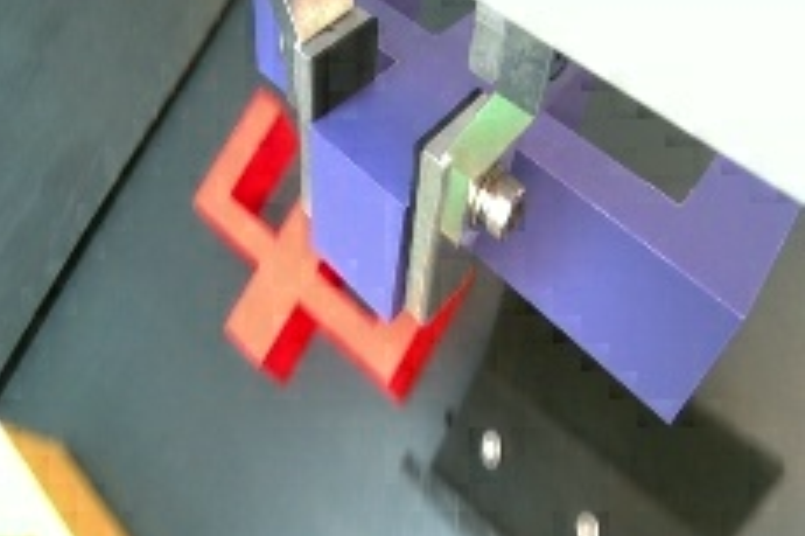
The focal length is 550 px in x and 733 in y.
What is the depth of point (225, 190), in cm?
33.2
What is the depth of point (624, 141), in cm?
29.5
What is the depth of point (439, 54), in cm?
16.5
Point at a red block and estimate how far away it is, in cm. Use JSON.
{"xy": [288, 296], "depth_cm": 30.0}
